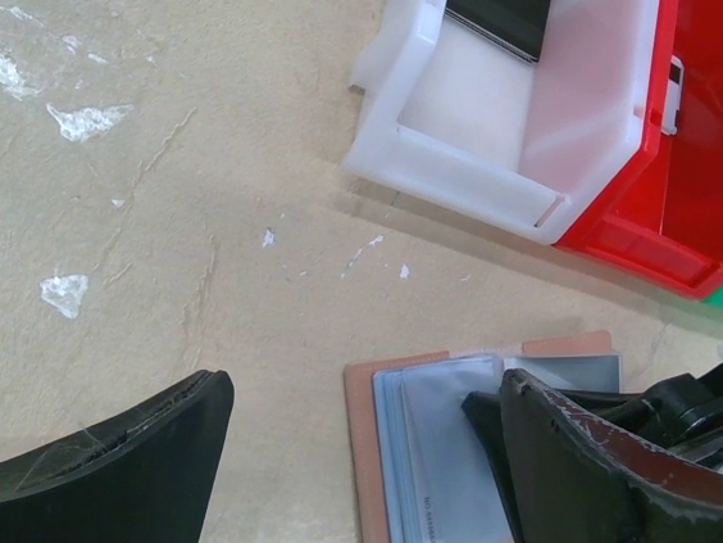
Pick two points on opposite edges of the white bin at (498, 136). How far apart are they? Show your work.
Physical span ≈ 13.8 cm
Edges: (353, 79), (643, 115)
Apparent span = √((643 - 353)² + (115 - 79)²) = 292 px
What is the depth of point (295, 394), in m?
0.254
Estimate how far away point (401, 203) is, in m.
0.285
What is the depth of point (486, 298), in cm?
30.4
